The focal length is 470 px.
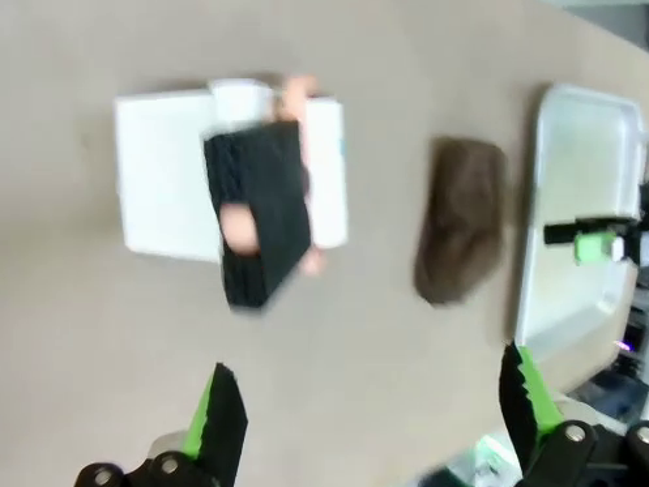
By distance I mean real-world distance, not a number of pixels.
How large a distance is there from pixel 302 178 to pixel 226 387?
0.161 metres

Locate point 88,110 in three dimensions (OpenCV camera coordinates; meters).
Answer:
(-0.158, -0.088, 0.280)

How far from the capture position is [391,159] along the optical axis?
0.418 meters

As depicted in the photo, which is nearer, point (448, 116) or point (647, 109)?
point (448, 116)

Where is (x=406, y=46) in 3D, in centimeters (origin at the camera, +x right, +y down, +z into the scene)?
(7.3, -17.9, 39.8)

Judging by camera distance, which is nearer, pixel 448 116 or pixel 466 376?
pixel 448 116

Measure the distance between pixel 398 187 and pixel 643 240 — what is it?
0.760ft

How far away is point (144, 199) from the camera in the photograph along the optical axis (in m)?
0.296

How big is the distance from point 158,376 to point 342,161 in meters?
0.232

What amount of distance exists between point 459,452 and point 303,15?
58.0cm

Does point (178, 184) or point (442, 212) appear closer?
point (178, 184)

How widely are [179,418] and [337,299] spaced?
0.573 ft

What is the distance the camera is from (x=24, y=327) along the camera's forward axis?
0.934 ft

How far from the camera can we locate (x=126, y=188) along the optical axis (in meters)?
0.302

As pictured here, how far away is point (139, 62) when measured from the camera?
289mm

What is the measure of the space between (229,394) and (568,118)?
59.7 centimetres

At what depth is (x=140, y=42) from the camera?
28.5 cm

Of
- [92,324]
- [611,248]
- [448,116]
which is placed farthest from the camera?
[448,116]

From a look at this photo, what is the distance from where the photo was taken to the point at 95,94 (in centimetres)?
28.0

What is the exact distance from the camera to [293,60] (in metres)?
0.347

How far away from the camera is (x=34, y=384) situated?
0.295 metres

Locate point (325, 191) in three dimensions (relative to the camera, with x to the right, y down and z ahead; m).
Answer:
(0.001, -0.036, 0.320)

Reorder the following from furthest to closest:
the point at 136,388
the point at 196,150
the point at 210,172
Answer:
the point at 136,388, the point at 196,150, the point at 210,172
